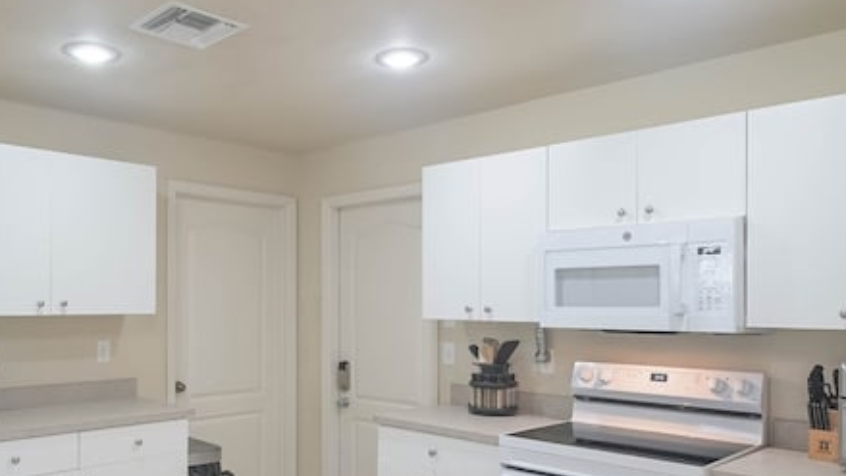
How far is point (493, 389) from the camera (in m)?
3.396
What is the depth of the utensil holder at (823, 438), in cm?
243.6
